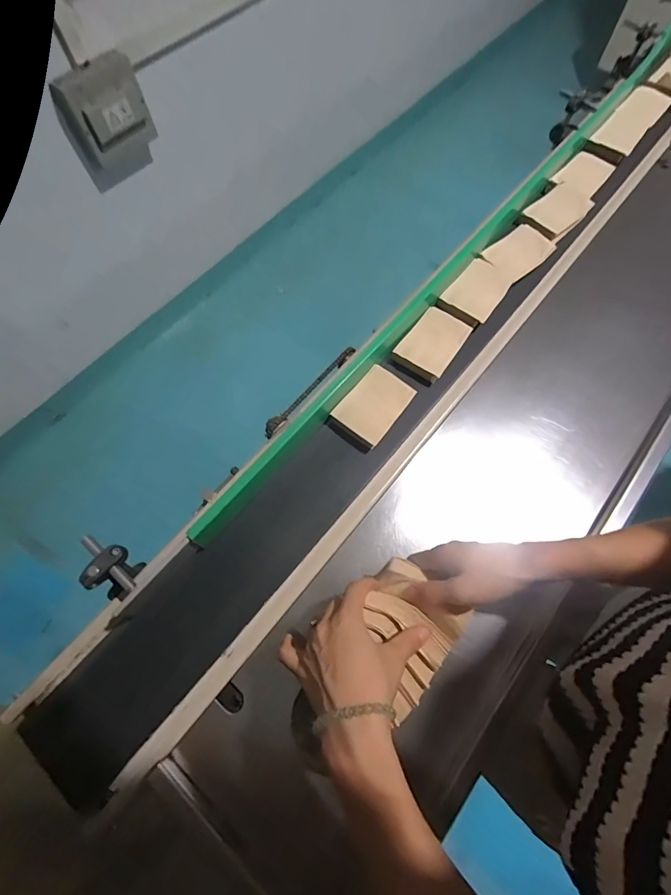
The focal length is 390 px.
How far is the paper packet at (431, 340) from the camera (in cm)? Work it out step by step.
Edges: (451, 314), (412, 371)
True span ≈ 10.0 cm
Span in the image = √((451 − 412)² + (371 − 314)²) = 69 px
Depth = focal length × true span / span in the image = 390 × 10.0 / 69 = 56.5 cm
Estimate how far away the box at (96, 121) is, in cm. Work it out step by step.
Edges: (80, 66), (132, 175)
True span ≈ 34.2 cm
Span in the image = √((132 − 80)² + (175 − 66)²) = 121 px
Depth = focal length × true span / span in the image = 390 × 34.2 / 121 = 110.2 cm
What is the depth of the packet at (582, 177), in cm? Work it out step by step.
Edges: (550, 180), (614, 166)
True span ≈ 12.2 cm
Span in the image = √((614 − 550)² + (180 − 166)²) = 66 px
Depth = focal length × true span / span in the image = 390 × 12.2 / 66 = 72.1 cm
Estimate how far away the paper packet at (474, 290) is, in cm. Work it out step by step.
Edges: (489, 264), (451, 312)
True span ≈ 9.6 cm
Span in the image = √((489 − 451)² + (312 − 264)²) = 61 px
Depth = focal length × true span / span in the image = 390 × 9.6 / 61 = 61.4 cm
